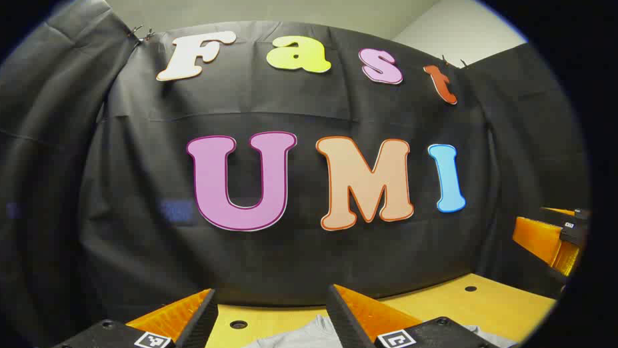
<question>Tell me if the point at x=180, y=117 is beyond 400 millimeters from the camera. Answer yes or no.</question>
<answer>yes</answer>
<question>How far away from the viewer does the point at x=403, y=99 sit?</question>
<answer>748 millimeters</answer>
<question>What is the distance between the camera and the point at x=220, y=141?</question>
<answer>585 millimeters</answer>
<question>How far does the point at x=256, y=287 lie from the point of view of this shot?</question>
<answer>552 millimeters</answer>
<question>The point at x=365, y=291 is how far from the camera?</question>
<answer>593 millimeters</answer>
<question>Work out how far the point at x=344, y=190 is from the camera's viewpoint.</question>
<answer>628 millimeters</answer>
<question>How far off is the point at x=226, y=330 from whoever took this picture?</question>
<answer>402 millimeters</answer>
